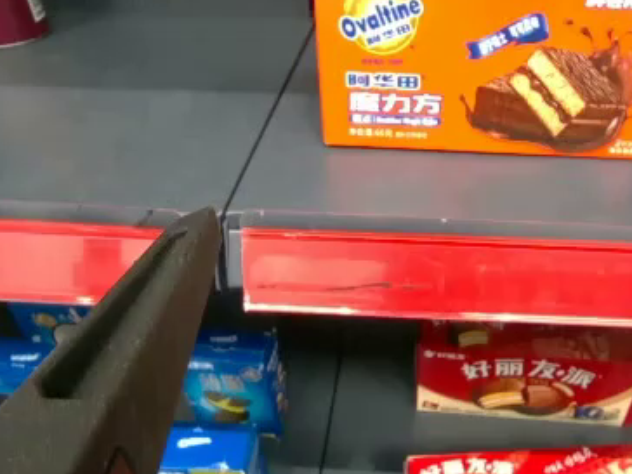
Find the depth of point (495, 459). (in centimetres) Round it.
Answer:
44 centimetres
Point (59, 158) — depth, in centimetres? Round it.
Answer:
33 centimetres
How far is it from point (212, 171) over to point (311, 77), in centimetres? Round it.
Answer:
13 centimetres
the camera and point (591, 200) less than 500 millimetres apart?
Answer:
yes
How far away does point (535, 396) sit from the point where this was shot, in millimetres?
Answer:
524 millimetres
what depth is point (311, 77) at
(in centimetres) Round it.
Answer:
40 centimetres
